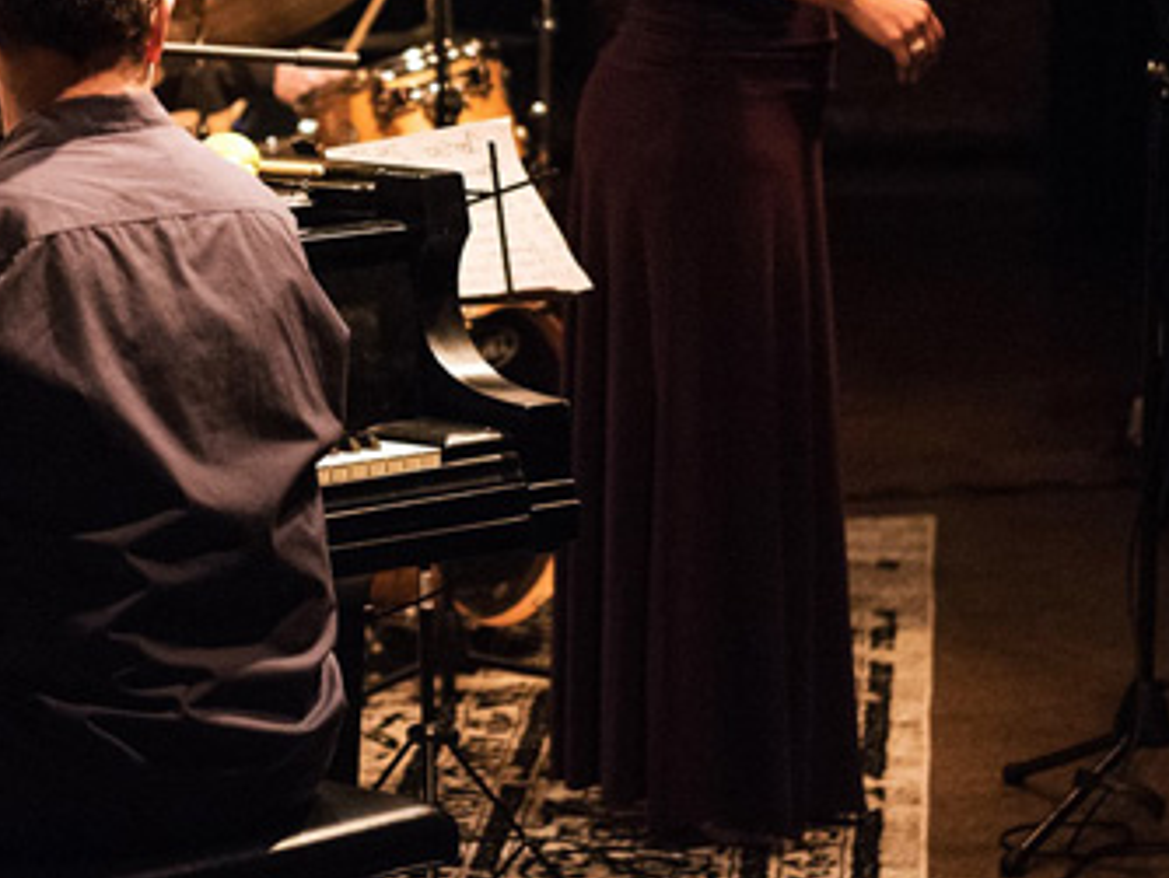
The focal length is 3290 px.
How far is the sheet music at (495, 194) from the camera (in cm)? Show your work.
Opposite edges: (327, 151), (590, 290)
True size ≈ 36.1 cm
Size in the image = √((590 − 327)² + (290 − 151)²) = 297 px
Distance = focal length × true size ÷ size in the image = 3290 × 36.1 ÷ 297 = 399.9 cm
